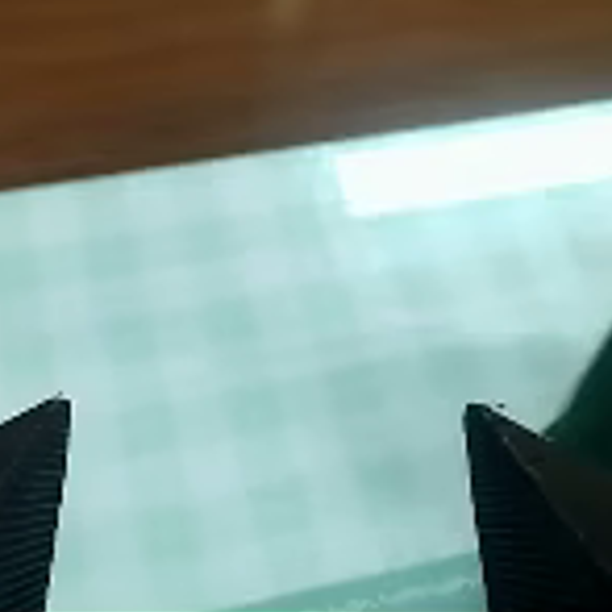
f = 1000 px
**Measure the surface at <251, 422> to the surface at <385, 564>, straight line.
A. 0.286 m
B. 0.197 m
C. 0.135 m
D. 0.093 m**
C.

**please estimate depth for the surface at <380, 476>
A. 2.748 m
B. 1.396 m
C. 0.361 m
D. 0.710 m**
D.

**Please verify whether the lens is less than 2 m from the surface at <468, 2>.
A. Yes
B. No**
A.

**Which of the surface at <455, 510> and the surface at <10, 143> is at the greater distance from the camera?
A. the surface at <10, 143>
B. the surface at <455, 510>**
A.

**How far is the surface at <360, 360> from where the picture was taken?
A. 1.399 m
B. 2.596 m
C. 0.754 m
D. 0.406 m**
C.

